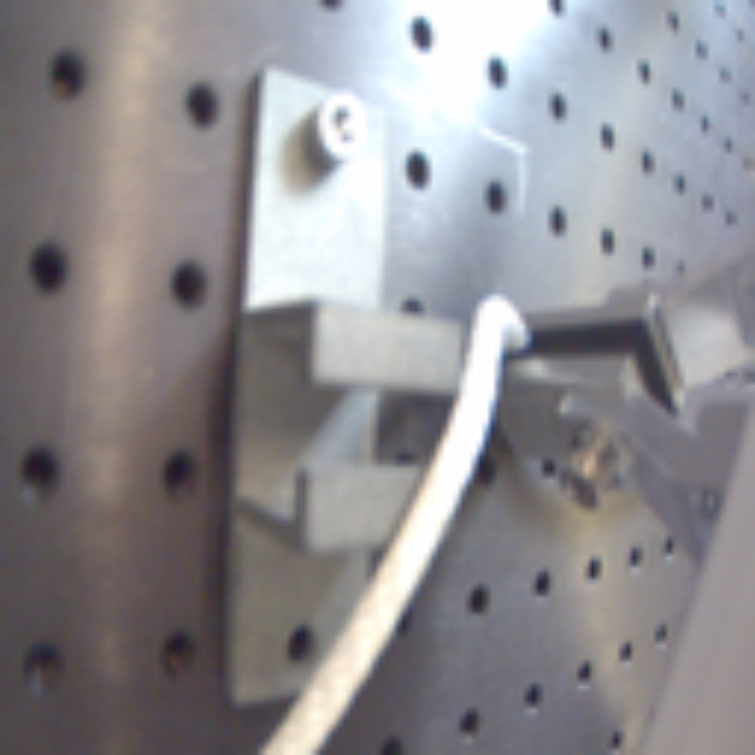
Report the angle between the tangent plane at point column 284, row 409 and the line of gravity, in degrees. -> 87
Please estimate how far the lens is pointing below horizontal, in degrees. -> 54
